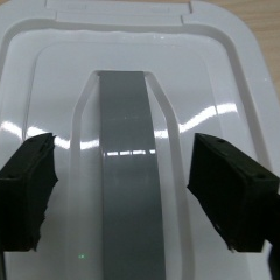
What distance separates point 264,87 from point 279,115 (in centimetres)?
1.8

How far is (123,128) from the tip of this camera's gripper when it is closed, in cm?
1.5

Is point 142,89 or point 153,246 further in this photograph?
point 142,89

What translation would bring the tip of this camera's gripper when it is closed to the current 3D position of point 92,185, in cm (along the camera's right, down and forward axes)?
(-1.6, 1.6, 1.1)

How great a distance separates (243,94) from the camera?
0.520 ft

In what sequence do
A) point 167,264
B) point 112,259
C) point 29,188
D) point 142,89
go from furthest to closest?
point 142,89, point 167,264, point 112,259, point 29,188

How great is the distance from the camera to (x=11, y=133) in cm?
12.3

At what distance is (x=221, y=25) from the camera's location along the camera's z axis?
0.560ft

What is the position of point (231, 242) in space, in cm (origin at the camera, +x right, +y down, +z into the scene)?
(2.6, 3.0, 7.9)

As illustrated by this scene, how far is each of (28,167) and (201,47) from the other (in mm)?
135

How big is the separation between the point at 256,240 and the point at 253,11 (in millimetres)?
176

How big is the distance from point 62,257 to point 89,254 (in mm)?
12

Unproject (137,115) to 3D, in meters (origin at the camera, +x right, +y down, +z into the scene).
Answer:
(-0.002, -0.013, 0.129)

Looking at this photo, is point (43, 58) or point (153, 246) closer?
point (153, 246)

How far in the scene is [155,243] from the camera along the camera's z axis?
0.103 meters

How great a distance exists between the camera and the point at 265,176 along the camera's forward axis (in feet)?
0.241

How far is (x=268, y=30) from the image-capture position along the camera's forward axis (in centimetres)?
19.0

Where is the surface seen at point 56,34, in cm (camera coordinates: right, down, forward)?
(-5.1, -6.5, 14.9)

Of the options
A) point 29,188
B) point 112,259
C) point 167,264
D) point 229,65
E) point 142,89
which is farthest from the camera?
point 229,65

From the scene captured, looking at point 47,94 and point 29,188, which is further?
point 47,94

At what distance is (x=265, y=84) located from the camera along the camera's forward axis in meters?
0.163

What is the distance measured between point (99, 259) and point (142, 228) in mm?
29

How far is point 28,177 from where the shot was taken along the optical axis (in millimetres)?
65

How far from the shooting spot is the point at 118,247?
100 mm

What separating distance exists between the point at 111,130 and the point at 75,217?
4.5cm

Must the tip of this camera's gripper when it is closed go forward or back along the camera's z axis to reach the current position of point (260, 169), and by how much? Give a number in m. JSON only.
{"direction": "back", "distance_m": 0.037}

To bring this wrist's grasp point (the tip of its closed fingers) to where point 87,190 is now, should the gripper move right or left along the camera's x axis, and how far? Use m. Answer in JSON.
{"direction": "left", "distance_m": 0.018}
